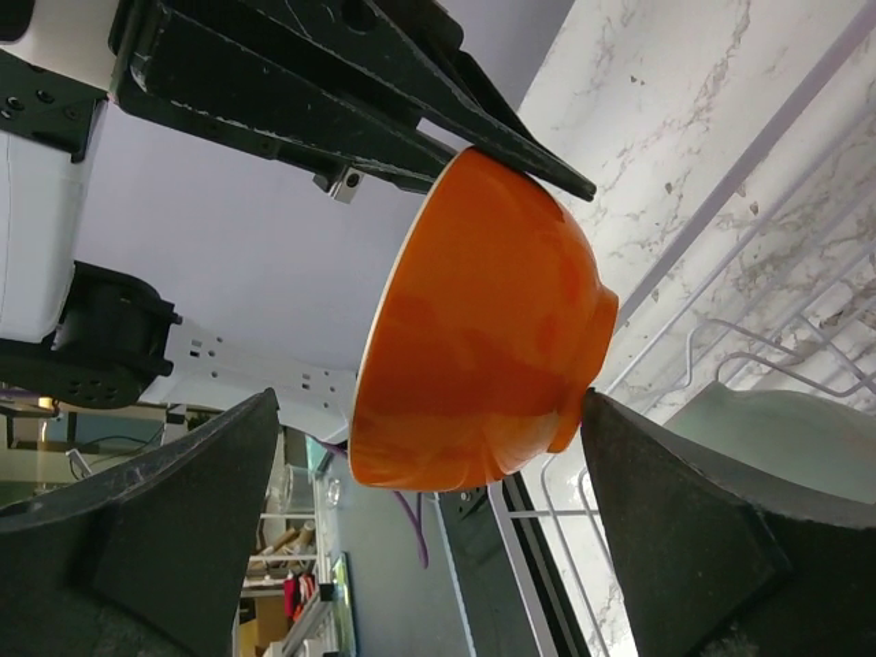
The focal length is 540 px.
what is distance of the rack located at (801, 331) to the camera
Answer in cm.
The rack located at (801, 331) sits about 30.8cm away.
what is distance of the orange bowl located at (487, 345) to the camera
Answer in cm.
The orange bowl located at (487, 345) sits about 13.5cm away.
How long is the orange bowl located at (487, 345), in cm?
That's around 9.4cm.
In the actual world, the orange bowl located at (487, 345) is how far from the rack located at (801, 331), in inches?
Somewhere around 10.4in.
